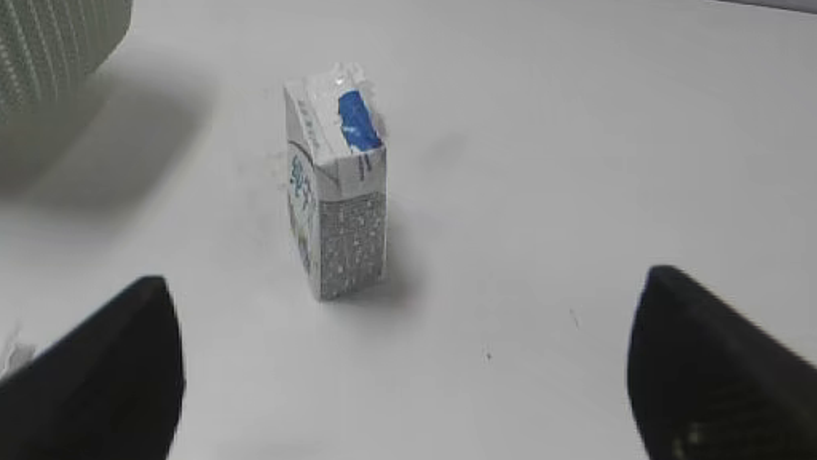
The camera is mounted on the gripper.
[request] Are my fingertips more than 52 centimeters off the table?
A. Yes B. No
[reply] B
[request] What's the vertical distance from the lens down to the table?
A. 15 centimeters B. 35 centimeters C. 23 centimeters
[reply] B
